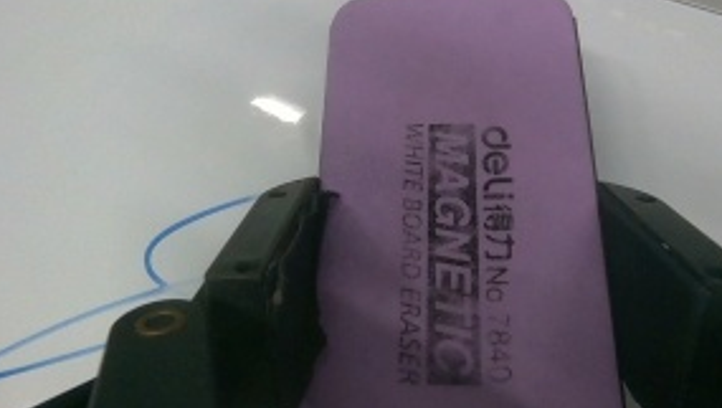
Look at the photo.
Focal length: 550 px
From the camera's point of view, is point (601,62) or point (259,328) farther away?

point (601,62)

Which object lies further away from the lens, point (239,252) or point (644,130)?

point (644,130)

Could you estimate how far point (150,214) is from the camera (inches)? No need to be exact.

5

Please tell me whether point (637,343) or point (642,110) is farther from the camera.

point (642,110)

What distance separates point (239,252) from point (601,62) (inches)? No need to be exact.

4

